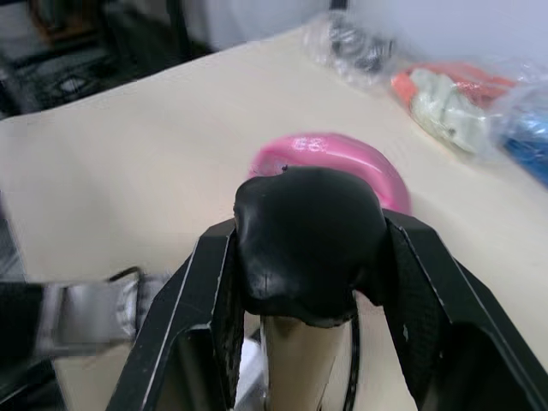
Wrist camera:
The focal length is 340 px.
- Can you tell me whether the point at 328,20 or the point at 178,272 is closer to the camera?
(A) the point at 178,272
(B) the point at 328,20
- (A)
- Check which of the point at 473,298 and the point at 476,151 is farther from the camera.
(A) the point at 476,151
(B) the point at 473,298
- (A)
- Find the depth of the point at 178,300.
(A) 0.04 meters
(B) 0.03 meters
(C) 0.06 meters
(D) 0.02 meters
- (C)
